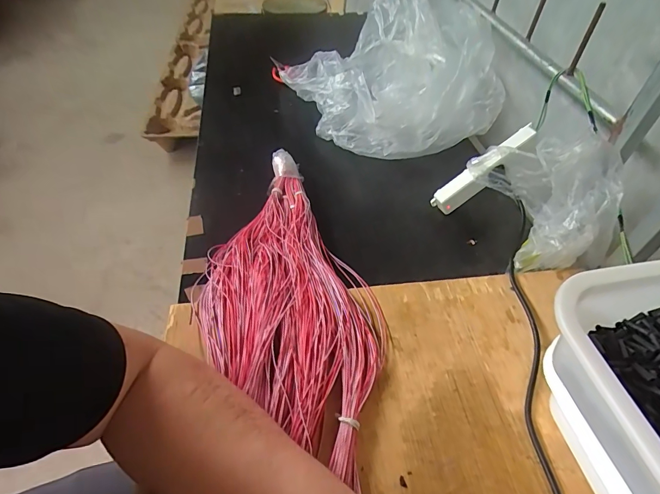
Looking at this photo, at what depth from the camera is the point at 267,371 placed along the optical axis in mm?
410

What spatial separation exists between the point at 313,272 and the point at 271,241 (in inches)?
4.32

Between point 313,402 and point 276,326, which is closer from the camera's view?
point 313,402

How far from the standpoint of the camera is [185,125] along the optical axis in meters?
1.81

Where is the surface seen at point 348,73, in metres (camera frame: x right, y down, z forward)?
(0.036, -0.343, 0.750)

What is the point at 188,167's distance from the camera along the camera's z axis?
182.7 centimetres

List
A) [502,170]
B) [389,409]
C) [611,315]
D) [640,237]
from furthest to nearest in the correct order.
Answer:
[502,170] → [640,237] → [389,409] → [611,315]

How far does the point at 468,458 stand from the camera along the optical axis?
377mm

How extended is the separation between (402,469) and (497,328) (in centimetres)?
21.0

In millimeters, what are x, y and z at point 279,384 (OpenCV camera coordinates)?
(-54, 147, 406)

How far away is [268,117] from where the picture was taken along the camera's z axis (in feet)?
3.04

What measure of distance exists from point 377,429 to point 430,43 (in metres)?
0.80

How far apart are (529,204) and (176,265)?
1237 millimetres

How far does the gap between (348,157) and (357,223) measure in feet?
0.47

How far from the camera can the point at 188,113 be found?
72.03 inches

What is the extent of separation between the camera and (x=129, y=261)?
148.9 cm

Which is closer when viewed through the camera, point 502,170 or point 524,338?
point 524,338

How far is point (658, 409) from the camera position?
288 millimetres

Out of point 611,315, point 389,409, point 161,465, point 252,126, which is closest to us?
point 161,465

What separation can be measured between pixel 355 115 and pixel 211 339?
532 mm

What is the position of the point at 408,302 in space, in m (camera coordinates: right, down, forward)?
(0.103, 0.072, 0.497)

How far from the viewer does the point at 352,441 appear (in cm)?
36.7
